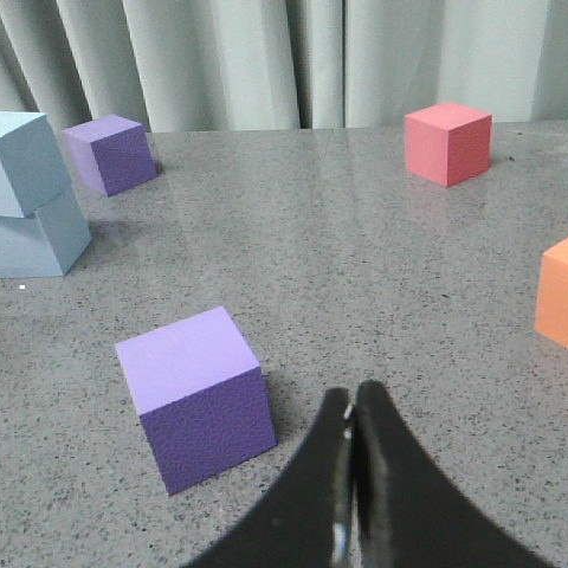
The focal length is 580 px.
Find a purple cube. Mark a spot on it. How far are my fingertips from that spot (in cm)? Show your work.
Where the fingertips would meet: at (366, 430), depth ≈ 11.7 cm
Purple cube: at (109, 148), depth ≈ 58.8 cm
Ahead = object depth − fingertip depth = 58.8 − 11.7 = 47.1 cm
Right of the fingertips ≈ -24.5 cm
Down from the fingertips ≈ -15.4 cm
Total distance = √(ahead² + right² + down²) = √(47.1² + (-24.5)² + (-15.4)²) = 55.3 cm
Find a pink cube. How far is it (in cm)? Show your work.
Location: (447, 135)
Opposite edges: (406, 144), (489, 144)
Size in pixels = 489 − 406 = 83 px
Real size ≈ 8.2 cm
Depth = focal length × real size / size in pixels = 580 × 8.2 / 83 = 57.3 cm
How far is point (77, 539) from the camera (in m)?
0.286
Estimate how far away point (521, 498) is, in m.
0.290
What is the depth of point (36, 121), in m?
0.443
